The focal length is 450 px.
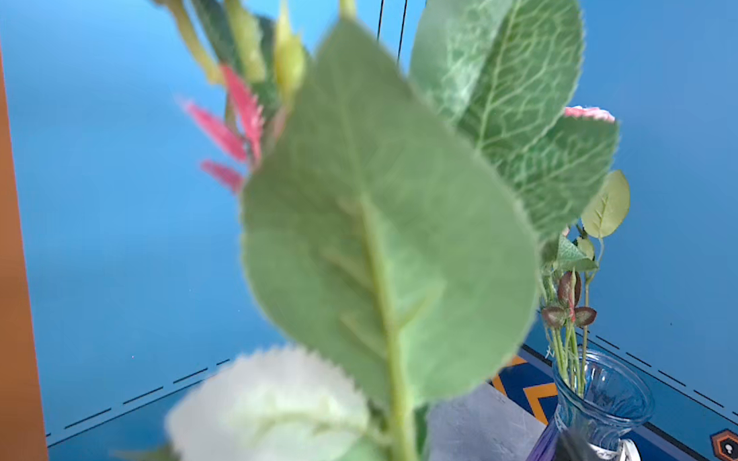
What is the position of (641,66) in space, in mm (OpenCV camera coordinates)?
(359, -203, 548)

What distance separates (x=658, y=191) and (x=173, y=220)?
22.67 inches

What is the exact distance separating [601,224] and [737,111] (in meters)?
0.236

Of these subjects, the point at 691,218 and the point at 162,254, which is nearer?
the point at 162,254

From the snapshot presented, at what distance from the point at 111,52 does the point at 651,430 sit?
0.759 meters

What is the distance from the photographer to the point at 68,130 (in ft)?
1.120

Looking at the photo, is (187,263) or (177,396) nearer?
(187,263)

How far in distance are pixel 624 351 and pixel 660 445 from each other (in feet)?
0.416

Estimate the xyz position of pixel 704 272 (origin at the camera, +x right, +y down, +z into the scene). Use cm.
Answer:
(42.8, 5.0, 53.9)

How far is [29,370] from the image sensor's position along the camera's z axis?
0.389 meters

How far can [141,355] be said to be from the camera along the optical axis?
17.67 inches

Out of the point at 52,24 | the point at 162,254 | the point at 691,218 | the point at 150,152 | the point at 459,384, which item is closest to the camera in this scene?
the point at 459,384

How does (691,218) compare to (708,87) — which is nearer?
(708,87)

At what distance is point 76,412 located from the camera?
1.406ft

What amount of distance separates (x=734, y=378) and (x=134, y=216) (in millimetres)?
692

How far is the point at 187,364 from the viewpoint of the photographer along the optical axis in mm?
490

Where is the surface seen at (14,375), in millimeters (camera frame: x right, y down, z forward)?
(-269, 103, 383)

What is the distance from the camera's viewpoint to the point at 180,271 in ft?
1.457

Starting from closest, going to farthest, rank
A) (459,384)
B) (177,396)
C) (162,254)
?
1. (459,384)
2. (162,254)
3. (177,396)

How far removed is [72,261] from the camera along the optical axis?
37.8 cm

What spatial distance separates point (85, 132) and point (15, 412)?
21.8cm

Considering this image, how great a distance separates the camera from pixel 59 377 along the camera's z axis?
407 millimetres

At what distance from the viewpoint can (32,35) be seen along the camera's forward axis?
0.308 meters
